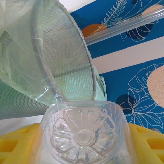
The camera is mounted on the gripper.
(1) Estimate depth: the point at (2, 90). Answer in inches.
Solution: It's about 10in away.
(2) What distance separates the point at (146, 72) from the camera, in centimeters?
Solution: 73cm from the camera.
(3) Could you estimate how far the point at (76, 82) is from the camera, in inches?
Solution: About 17in from the camera.
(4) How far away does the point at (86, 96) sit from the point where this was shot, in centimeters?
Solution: It's roughly 38cm from the lens.
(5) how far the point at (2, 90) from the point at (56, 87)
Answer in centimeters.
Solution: Close to 13cm.
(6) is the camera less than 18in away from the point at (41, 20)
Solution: yes
